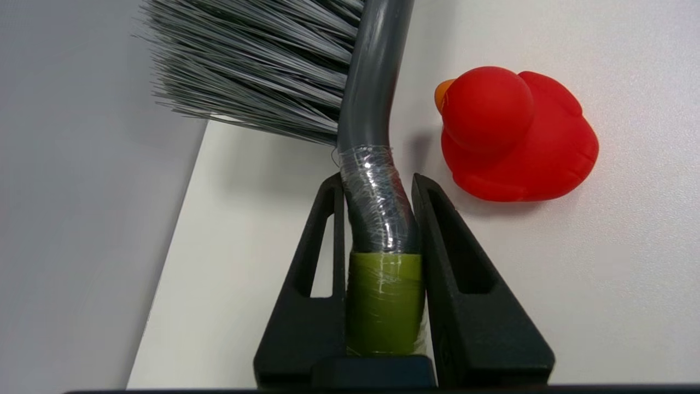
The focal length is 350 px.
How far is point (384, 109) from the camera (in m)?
0.10
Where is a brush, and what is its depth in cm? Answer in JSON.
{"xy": [317, 92], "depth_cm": 11.8}
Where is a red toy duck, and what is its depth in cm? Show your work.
Position in the image: (518, 135)
Opposite edges: (509, 71), (527, 201)
Size in the image = √((527 - 509)² + (201 - 71)²) = 131 px
True size ≈ 4.4 cm
Distance = focal length × true size / size in the image = 350 × 4.4 / 131 = 11.8 cm
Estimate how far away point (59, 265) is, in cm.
17.5
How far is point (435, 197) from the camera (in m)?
0.11
